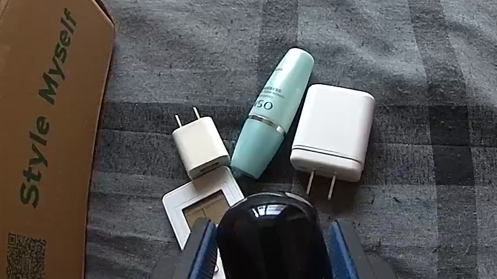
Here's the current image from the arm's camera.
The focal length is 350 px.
Splitting the image down the middle, would the right piece hold less or more of the larger white charger located at (330, 135) than the left piece? Return JSON.
Answer: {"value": "more"}
From the camera's view, to catch the small white charger located at (201, 149) before it topples sideways into the larger white charger located at (330, 135), put the support on its right or left side? Return JSON.
Answer: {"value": "right"}
